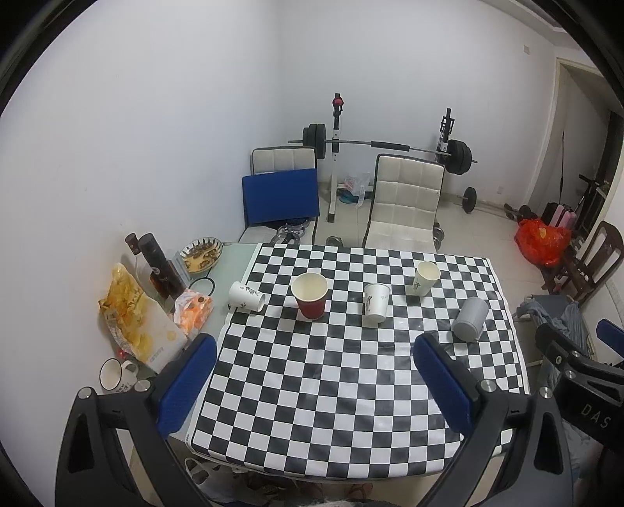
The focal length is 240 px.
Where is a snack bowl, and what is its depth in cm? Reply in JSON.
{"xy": [201, 254], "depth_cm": 82.3}
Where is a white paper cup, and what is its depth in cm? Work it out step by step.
Location: (247, 296)
Edge pixels: (242, 310), (250, 287)
Size in the image = √((250 − 242)² + (310 − 287)²) = 24 px
Actual size ≈ 6.7 cm
Distance from the camera = focal length × actual size / size in the image = 240 × 6.7 / 24 = 67.0 cm
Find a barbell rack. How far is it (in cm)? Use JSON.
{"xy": [382, 144], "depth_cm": 181.3}
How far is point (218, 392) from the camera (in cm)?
49.5
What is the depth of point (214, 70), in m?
0.757
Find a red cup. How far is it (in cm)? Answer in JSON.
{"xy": [310, 295], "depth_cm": 59.0}
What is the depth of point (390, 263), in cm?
77.4
